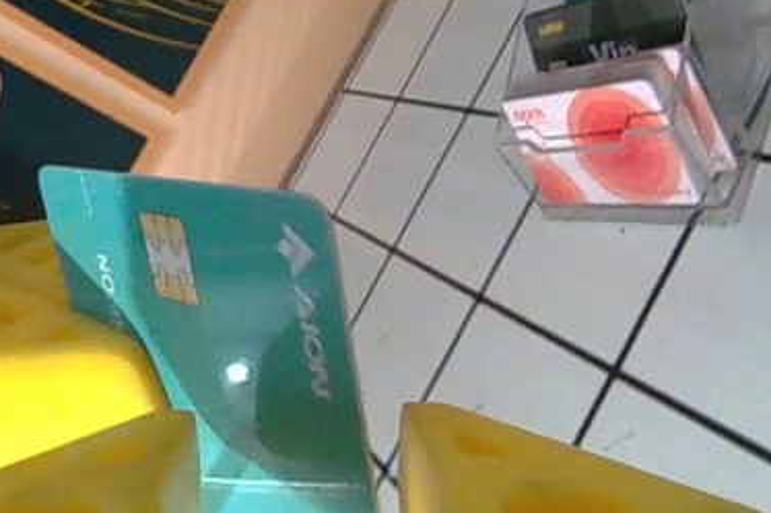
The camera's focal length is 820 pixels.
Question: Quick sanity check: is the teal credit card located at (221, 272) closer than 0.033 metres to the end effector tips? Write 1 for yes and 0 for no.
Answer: 1

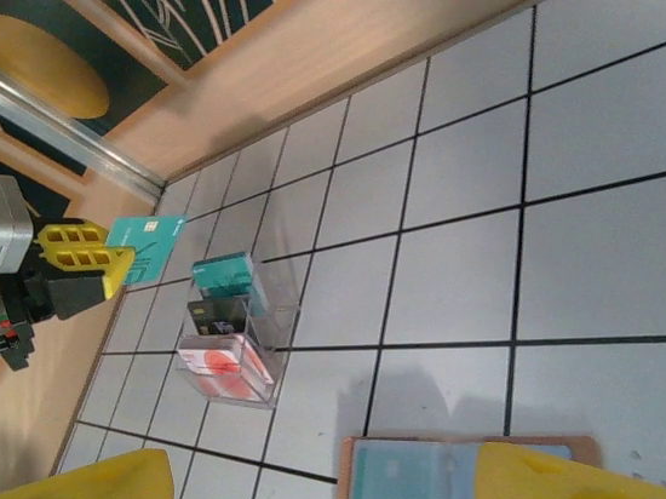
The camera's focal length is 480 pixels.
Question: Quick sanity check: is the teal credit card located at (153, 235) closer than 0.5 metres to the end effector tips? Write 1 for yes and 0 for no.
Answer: 1

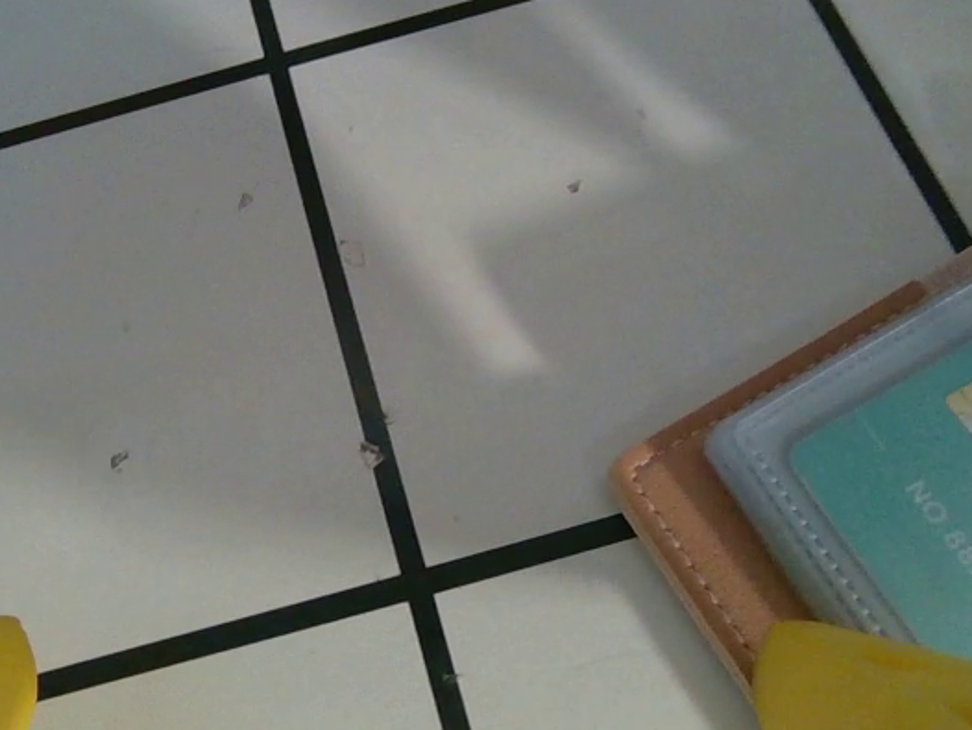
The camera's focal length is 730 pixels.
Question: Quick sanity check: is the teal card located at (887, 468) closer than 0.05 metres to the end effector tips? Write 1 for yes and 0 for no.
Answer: 0

